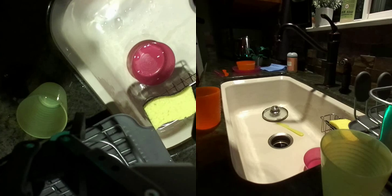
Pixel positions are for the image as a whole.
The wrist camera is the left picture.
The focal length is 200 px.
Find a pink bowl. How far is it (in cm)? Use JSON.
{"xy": [150, 63], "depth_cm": 57.8}
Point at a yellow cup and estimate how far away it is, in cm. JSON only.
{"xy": [44, 114], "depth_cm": 31.2}
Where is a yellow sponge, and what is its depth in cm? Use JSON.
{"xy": [170, 107], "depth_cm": 46.1}
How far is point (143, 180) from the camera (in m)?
0.075
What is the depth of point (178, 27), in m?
0.554
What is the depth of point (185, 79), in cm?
59.3
